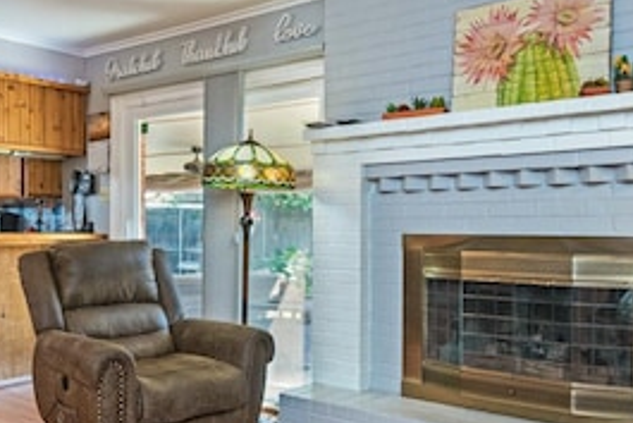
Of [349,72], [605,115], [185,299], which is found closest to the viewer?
[605,115]

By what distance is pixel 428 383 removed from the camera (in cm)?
368

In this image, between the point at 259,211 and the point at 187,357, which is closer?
the point at 187,357

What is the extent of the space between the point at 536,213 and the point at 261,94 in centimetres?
204

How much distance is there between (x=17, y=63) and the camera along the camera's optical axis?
16.9ft

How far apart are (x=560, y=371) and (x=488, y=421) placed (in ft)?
1.33

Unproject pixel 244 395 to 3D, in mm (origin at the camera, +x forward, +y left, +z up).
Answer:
(3373, 357, -890)

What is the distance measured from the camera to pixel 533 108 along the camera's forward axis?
3.23 m

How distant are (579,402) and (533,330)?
36 cm

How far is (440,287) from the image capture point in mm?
3706

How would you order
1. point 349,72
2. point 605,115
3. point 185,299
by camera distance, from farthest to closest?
point 185,299 → point 349,72 → point 605,115

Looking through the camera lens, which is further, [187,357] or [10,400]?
[10,400]

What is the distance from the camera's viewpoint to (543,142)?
3.27 metres

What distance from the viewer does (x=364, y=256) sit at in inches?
151

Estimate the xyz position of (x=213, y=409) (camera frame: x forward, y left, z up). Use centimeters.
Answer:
(322, 49, -92)

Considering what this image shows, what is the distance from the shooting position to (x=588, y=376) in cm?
330

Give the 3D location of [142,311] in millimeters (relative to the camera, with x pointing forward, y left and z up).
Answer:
(3660, 934, -534)

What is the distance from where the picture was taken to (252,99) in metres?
4.75

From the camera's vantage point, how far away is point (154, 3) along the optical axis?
444cm

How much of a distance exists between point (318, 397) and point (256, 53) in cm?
222

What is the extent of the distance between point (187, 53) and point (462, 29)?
2039 mm

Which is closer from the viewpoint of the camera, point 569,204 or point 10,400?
point 569,204

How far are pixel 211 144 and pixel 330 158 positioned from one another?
120cm
